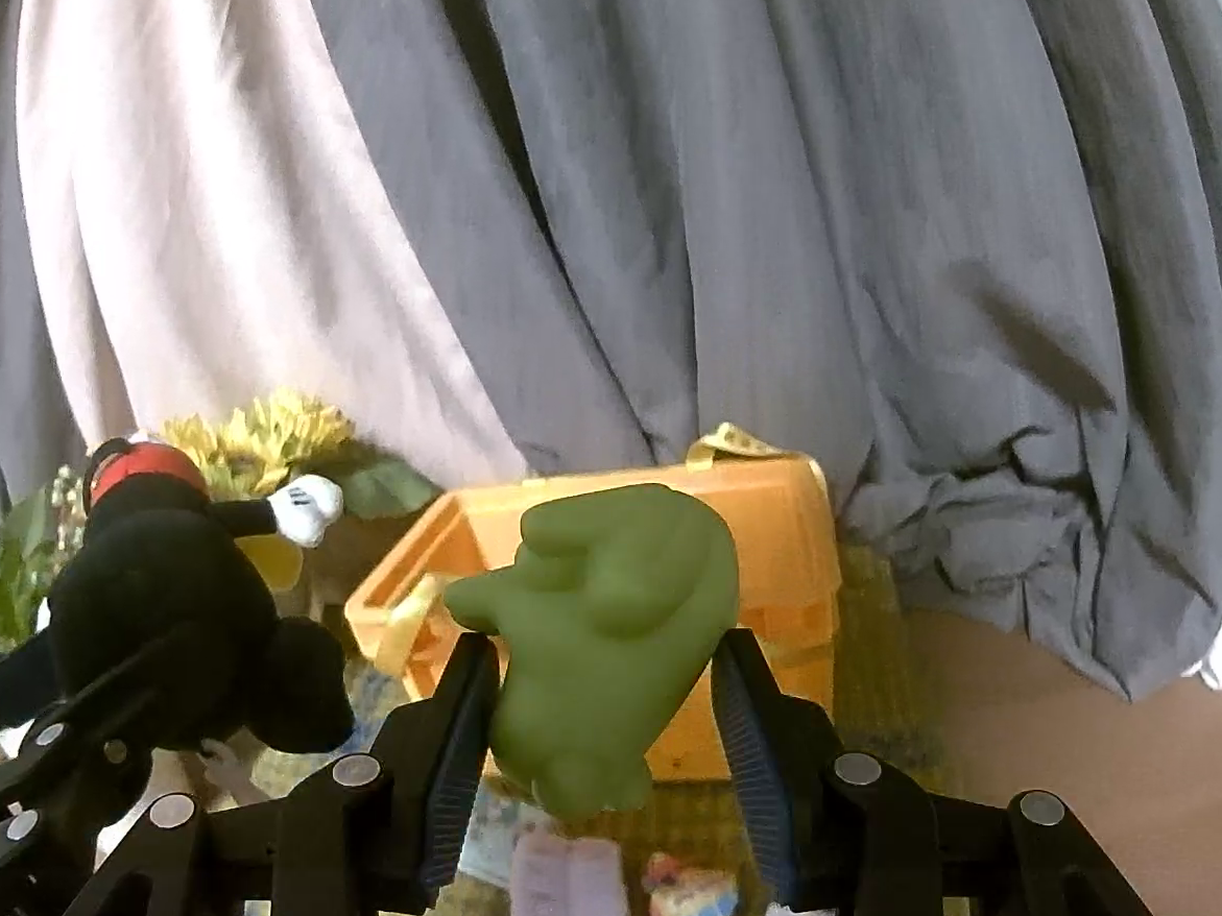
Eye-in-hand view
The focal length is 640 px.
The longer of the small booklet and the colourful small toy at pixel (694, 908) in real life is the small booklet.
Camera depth of the colourful small toy at pixel (694, 908) relative to the green soft toy at pixel (605, 647): farther.
toward the small booklet, the camera-relative depth direction for the green soft toy at pixel (605, 647): farther
Considering only the image's vertical axis, the way the small booklet lies from the green soft toy at pixel (605, 647) is down.
In this shot, the vertical image direction of the colourful small toy at pixel (694, 908) with respect to the green soft toy at pixel (605, 647) is down.
